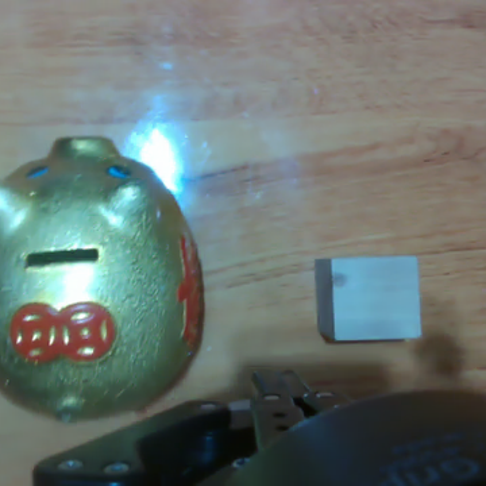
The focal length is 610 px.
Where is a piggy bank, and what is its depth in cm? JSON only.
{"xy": [84, 292], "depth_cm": 29.5}
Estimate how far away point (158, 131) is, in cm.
41.6
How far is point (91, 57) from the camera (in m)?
0.418
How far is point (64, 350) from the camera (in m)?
0.294
